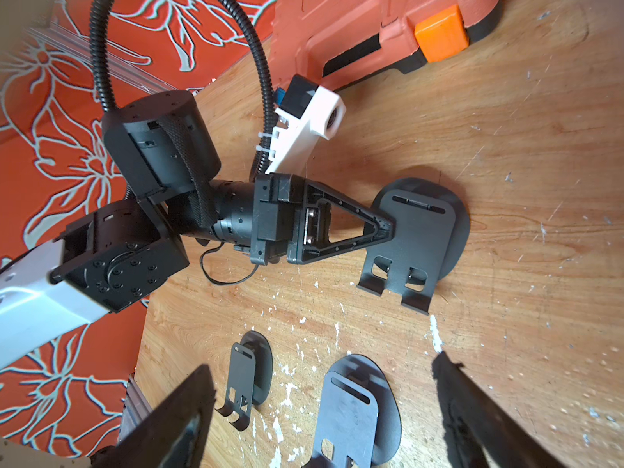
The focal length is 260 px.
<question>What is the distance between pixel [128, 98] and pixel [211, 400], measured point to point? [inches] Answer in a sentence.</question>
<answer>Pixel [128, 98] and pixel [211, 400] sit about 33.7 inches from each other.</answer>
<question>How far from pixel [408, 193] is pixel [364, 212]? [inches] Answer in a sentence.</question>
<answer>Taking depth into account, pixel [364, 212] and pixel [408, 193] are 1.7 inches apart.</answer>
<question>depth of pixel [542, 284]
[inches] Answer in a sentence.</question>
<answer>The distance from the camera to pixel [542, 284] comes out to 6.6 inches.</answer>
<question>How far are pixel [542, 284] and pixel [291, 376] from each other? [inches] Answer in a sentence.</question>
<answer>The estimated distance from pixel [291, 376] to pixel [542, 284] is 10.3 inches.</answer>
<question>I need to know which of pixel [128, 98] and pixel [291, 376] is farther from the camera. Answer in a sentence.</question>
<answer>Measured from the camera, the farther of pixel [128, 98] and pixel [291, 376] is pixel [128, 98].</answer>
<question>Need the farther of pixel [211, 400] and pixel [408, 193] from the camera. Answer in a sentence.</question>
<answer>In this photo, of pixel [211, 400] and pixel [408, 193], the more distant one is pixel [408, 193].</answer>
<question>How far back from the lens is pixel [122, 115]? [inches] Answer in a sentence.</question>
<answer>Pixel [122, 115] has a depth from the camera of 7.6 inches.</answer>
